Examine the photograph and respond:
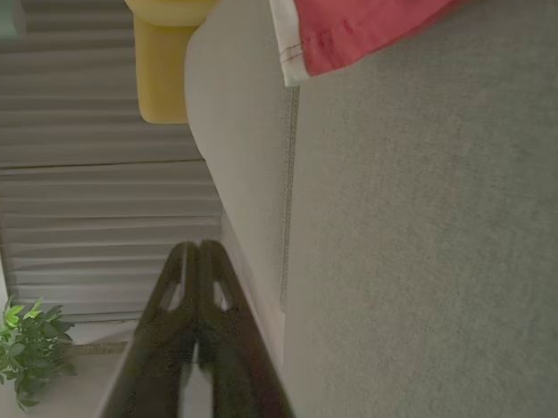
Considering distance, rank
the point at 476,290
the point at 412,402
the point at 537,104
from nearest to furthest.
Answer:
the point at 537,104 < the point at 476,290 < the point at 412,402

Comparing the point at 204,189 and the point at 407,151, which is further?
the point at 204,189

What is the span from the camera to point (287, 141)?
1.921ft

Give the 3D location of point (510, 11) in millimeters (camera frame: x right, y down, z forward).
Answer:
(75, -66, 162)

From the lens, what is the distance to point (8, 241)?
141.76 inches

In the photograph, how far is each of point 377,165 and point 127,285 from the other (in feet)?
13.33

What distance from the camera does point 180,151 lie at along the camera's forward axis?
3732mm

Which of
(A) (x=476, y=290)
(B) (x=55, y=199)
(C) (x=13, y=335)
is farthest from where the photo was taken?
(B) (x=55, y=199)

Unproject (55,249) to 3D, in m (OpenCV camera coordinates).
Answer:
(-2.014, 0.373, 3.712)

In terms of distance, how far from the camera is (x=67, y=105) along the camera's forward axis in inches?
134.62

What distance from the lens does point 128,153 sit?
3647 mm

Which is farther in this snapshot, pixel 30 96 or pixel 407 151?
pixel 30 96

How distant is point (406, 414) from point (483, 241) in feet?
0.32

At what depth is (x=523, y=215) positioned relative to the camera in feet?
0.52

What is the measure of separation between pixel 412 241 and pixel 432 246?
0.01 m

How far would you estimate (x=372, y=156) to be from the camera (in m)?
0.25

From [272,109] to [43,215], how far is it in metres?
3.65

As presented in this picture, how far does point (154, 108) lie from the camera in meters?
2.77

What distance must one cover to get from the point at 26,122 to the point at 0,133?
24.4cm

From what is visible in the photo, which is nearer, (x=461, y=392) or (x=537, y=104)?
(x=537, y=104)

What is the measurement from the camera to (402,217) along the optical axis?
0.22m

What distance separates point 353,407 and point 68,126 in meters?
3.76

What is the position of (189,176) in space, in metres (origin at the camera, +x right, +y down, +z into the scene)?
(-0.781, -0.283, 3.812)
